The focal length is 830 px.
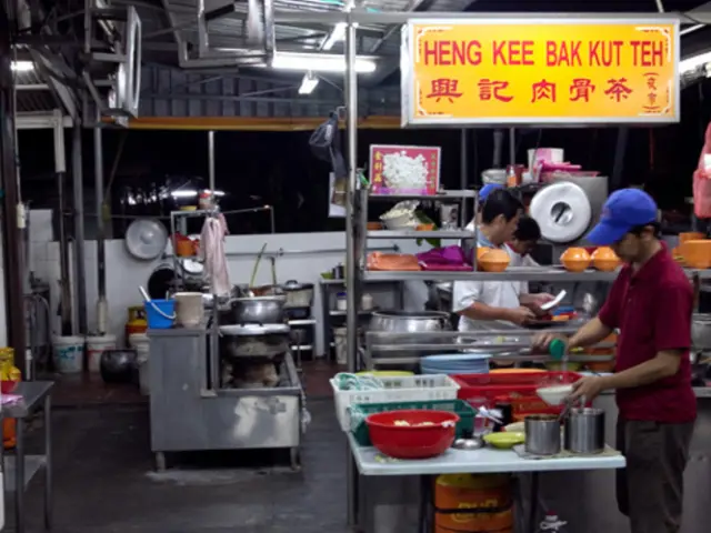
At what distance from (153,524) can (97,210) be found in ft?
19.0

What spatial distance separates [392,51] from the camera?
8562mm

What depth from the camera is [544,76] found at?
4.20 meters

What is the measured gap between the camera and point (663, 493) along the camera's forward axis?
3189mm

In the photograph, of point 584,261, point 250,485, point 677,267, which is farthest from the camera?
point 250,485

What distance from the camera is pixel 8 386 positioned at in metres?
4.36

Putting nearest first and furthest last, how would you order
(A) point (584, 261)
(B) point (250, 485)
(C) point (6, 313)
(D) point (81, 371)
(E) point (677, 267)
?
(E) point (677, 267) < (A) point (584, 261) < (B) point (250, 485) < (C) point (6, 313) < (D) point (81, 371)

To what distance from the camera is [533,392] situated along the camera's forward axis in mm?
3482

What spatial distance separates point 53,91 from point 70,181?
2.18 metres

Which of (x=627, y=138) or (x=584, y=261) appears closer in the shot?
(x=584, y=261)

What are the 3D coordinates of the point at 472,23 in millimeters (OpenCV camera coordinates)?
(586, -1215, 4152)

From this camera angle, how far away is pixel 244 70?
398 inches

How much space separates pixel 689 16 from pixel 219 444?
13.2 feet

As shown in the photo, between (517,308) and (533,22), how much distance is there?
58.2 inches

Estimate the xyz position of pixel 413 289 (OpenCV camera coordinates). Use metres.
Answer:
(0.73, 0.28, 10.35)

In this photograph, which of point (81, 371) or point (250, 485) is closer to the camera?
point (250, 485)

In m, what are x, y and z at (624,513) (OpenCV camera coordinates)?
(1.11, 1.02, 3.42)

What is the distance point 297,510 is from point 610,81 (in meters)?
3.06

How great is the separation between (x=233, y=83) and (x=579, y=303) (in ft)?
21.3

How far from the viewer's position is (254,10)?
4.16 metres

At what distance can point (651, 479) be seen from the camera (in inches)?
126

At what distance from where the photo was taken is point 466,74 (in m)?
4.16

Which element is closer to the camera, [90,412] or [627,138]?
[90,412]
